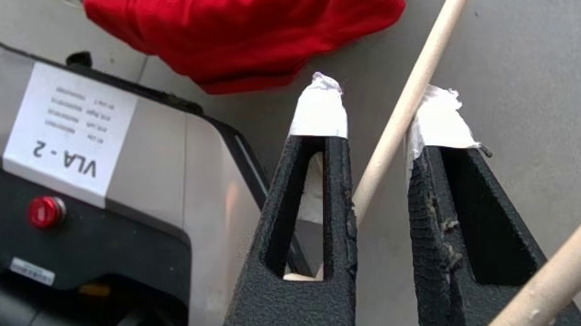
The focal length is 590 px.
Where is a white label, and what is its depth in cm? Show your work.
Location: (74, 116)
Edges: (51, 187), (88, 79)
Span in the image = √((88 - 51)² + (187 - 79)²) = 114 px
Actual span ≈ 9.6 cm
Distance = focal length × actual span / span in the image = 590 × 9.6 / 114 = 49.7 cm
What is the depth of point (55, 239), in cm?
49.5
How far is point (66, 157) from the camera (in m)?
0.491
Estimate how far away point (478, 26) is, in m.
0.695
